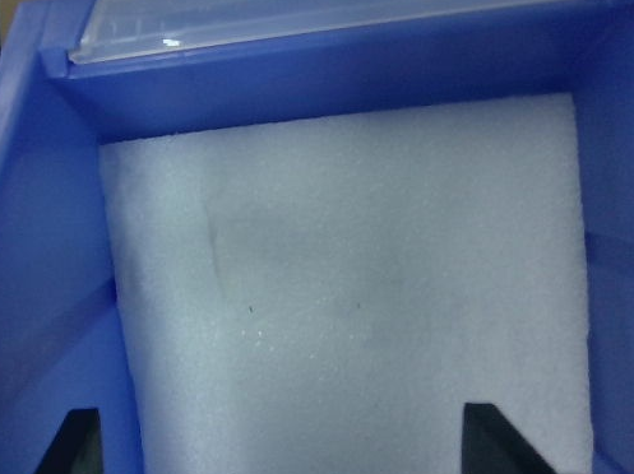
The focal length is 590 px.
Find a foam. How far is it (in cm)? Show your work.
Location: (333, 279)
Edges: (127, 341), (586, 294)
Apparent span = sqrt((586 - 127)**2 + (341 - 294)**2) = 461 px
Physical span ~ 17.2 cm
Distance from the camera = focal length * physical span / apparent span = 590 * 17.2 / 461 = 22.0 cm
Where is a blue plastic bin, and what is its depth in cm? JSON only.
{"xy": [10, 343], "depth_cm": 15.3}
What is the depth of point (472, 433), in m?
0.138
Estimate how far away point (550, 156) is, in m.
0.214
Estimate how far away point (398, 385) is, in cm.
22.3
